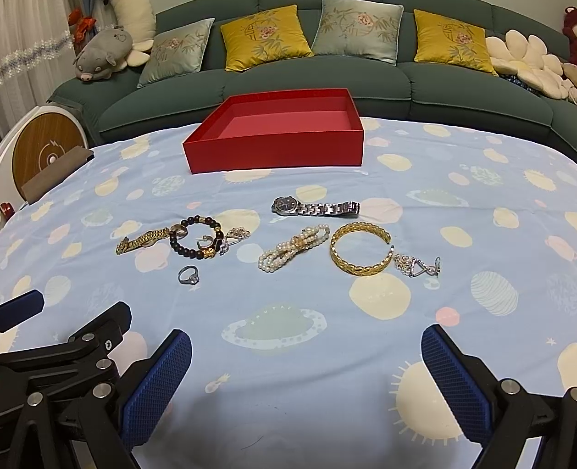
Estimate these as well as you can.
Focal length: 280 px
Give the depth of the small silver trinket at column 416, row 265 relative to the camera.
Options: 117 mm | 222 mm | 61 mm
222 mm
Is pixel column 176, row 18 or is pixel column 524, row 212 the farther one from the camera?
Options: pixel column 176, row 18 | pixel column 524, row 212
pixel column 176, row 18
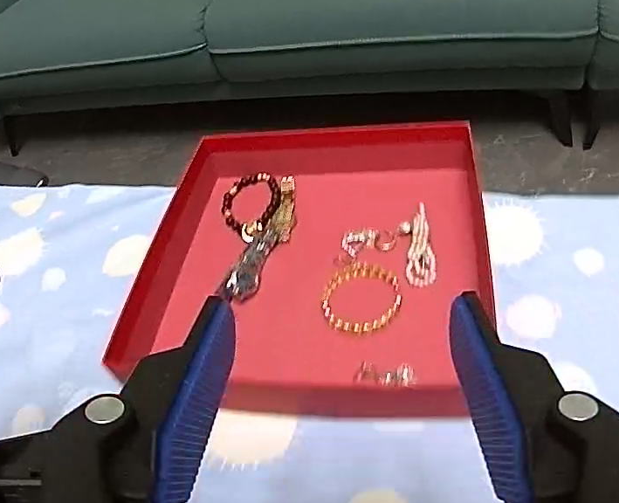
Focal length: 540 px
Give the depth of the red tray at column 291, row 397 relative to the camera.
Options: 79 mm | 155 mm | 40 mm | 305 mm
305 mm
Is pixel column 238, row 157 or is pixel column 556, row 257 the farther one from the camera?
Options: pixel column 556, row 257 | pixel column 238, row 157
pixel column 238, row 157
